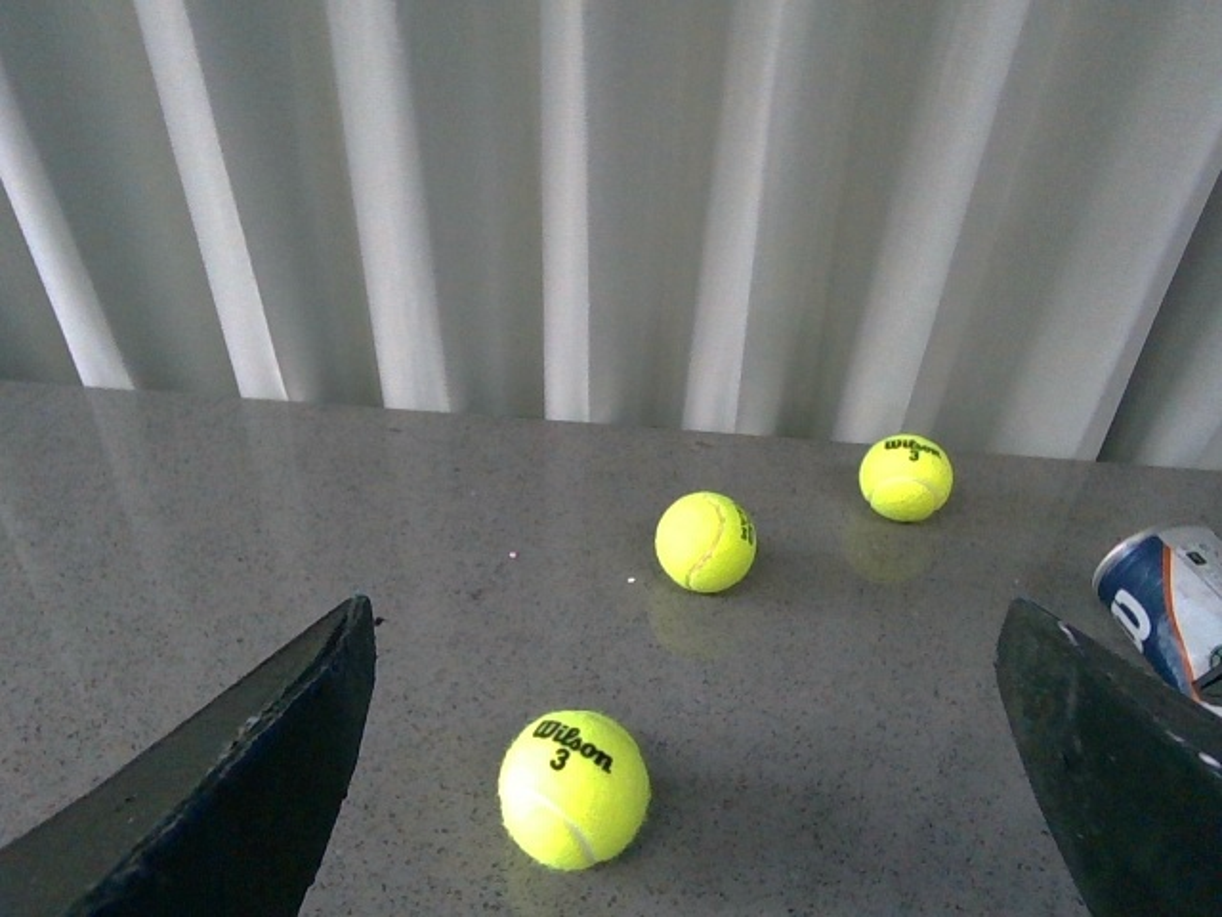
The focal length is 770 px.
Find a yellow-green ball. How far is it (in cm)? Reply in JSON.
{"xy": [905, 476], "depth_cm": 58.0}
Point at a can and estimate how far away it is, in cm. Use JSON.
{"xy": [1156, 581], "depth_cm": 44.4}
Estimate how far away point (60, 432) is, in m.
0.66
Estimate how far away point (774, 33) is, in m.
0.53
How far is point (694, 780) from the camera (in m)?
0.39
